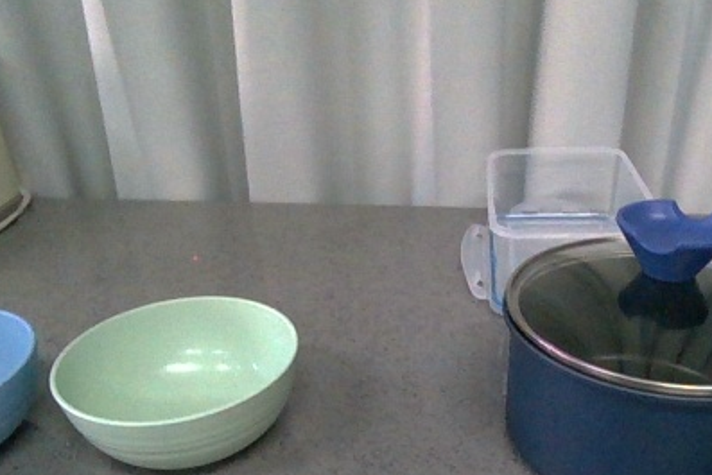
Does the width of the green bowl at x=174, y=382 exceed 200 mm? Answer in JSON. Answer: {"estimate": false}
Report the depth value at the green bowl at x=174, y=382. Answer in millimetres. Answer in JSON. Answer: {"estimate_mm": 459}
